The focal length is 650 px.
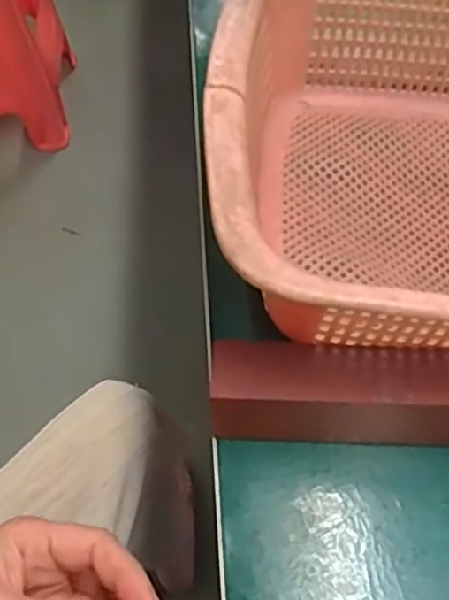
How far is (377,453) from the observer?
265 millimetres

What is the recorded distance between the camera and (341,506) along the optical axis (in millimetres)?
252

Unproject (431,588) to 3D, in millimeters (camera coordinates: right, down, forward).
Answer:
(78, 108, 232)

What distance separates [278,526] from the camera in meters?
0.248

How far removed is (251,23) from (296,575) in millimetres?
239

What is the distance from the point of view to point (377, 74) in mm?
372

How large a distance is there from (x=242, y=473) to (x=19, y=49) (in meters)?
1.364

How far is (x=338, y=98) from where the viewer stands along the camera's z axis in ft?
1.237

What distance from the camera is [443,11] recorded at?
0.345m

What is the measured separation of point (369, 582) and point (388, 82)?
272mm

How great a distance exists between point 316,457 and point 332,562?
0.143 feet

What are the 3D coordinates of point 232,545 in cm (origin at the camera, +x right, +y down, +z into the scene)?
(0.3, 9.5, 24.4)

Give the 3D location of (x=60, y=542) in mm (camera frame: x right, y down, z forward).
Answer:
(-66, 99, 264)

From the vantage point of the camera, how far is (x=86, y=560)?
0.260 metres

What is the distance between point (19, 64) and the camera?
1442 mm

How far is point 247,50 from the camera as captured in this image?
0.964 feet

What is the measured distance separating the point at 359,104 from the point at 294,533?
0.245 meters
